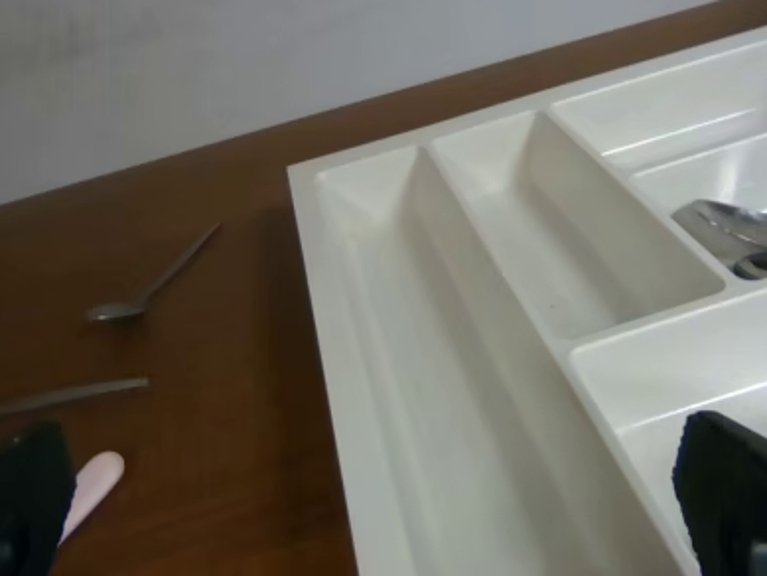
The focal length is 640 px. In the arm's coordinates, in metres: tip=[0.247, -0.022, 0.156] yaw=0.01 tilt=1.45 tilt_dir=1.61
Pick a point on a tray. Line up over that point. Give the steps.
Tray: pixel (537, 322)
Going straight down, the gripper lands: below the picture
Offset right in the picture ≈ 0.042 m
Offset up in the picture ≈ 0.139 m
Picture right, in the arm's axes = (cos(yaw), sin(yaw)) = (cos(0.01), sin(0.01)) = (1.000, 0.010)
Picture up, in the arm's axes = (-sin(yaw), cos(yaw)) = (-0.010, 1.000)
Move = offset right · picture right + offset up · picture up = 0.042 · (1.000, 0.010) + 0.139 · (-0.010, 1.000) = (0.041, 0.139) m
Target = tip + move = (0.247, -0.022) + (0.041, 0.139) = (0.288, 0.117) m
Length of the move = √(0.041² + 0.139²) = 0.145 m
Lined up before moving (within 0.02 m)? 0.145 ≥ 0.02, so no
